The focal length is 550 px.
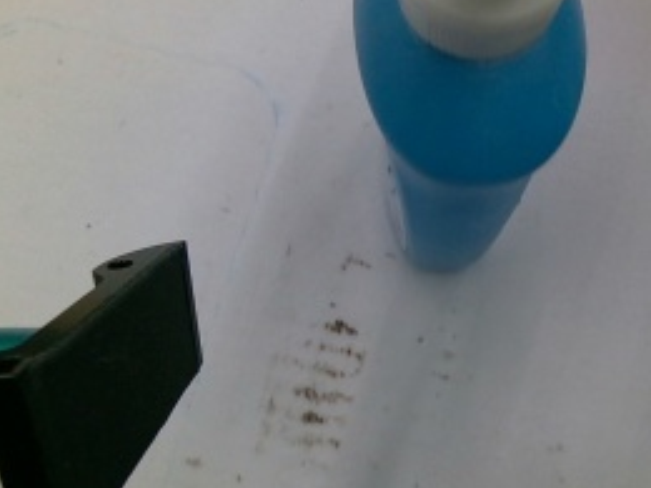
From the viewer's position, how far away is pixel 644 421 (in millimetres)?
239

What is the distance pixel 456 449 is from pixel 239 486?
0.345 ft

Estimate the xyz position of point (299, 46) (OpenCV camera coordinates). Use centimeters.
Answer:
(-1.3, -10.6, 29.8)

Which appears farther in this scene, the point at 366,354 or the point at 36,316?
the point at 36,316

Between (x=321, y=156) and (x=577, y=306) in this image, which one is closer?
(x=577, y=306)

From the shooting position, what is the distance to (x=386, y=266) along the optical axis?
271 mm

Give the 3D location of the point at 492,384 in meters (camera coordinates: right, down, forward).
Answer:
(0.081, 0.068, 0.254)

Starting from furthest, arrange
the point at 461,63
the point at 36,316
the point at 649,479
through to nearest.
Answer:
1. the point at 36,316
2. the point at 649,479
3. the point at 461,63

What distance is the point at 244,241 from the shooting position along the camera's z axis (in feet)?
0.935

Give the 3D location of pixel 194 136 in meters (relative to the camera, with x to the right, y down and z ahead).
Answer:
(-0.067, -0.056, 0.298)

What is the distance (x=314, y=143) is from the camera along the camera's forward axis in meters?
0.288

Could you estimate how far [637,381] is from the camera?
0.243 metres

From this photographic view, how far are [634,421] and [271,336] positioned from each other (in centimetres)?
18.1

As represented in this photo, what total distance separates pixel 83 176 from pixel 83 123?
2.9cm

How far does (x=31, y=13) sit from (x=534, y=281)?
1.002 feet

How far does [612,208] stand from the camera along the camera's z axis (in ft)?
0.844

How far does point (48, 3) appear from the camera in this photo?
322 mm

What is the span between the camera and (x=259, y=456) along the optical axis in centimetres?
26.6

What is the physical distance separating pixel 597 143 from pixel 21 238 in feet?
0.985

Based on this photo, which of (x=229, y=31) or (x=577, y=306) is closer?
(x=577, y=306)

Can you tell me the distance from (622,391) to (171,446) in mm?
219

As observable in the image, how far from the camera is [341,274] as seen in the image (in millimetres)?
274

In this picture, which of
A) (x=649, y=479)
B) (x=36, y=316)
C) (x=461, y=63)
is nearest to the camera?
(x=461, y=63)
